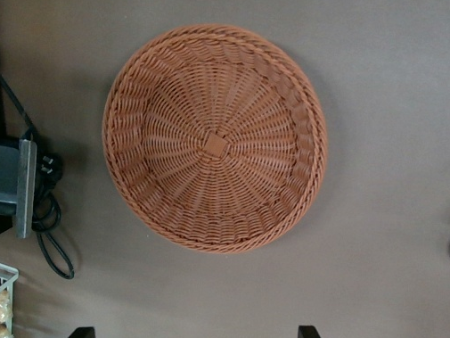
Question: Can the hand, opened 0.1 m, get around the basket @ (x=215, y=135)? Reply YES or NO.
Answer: NO

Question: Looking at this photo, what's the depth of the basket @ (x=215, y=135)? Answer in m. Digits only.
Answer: 0.469

